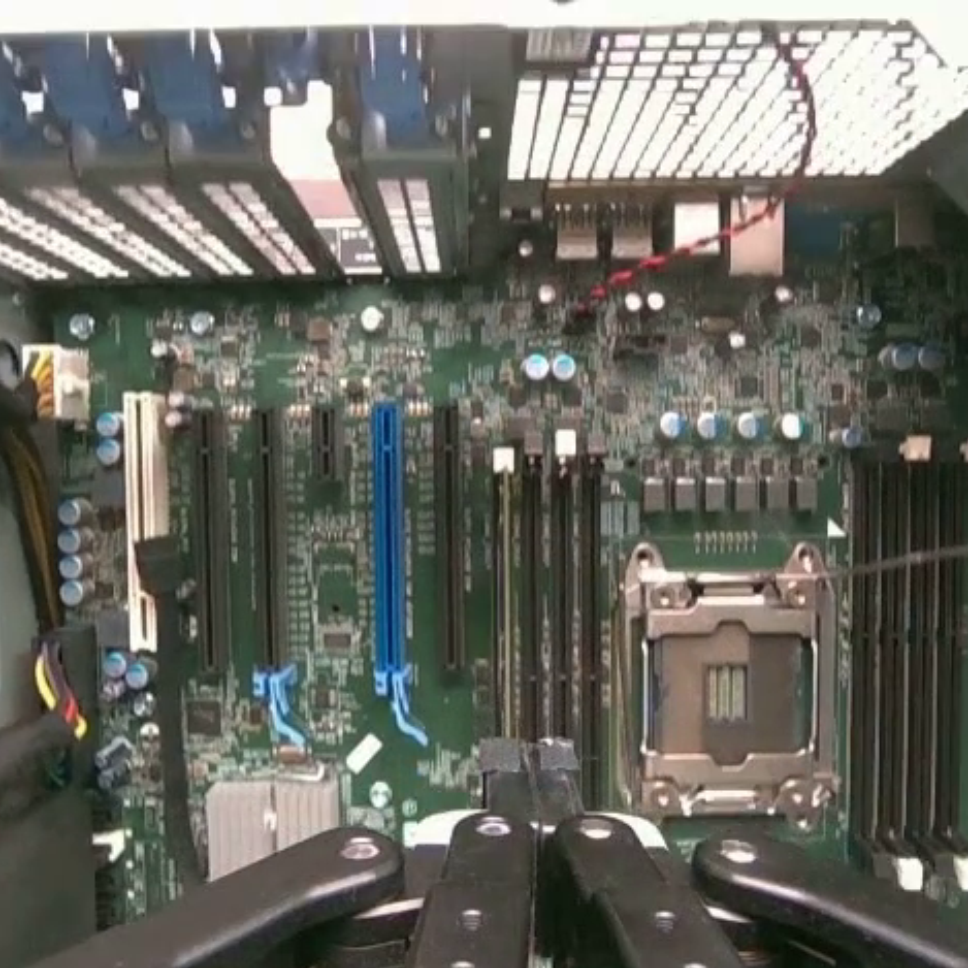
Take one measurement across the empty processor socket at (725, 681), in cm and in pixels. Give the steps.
Real size ≈ 8.4 cm
Opposite edges: (724, 815), (727, 575)
Size in pixels = √((727 - 724)² + (815 - 575)²) = 240 px
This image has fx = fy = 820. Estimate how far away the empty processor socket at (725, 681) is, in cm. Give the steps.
Depth = focal length × real size / size in pixels = 820 × 8.4 / 240 = 28.7 cm
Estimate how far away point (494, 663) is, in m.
0.283
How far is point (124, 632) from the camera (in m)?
0.280
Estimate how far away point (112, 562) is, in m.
0.283
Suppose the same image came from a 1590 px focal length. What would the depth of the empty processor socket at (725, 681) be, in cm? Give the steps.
Depth = focal length × real size / size in pixels = 1590 × 8.4 / 240 = 55.6 cm
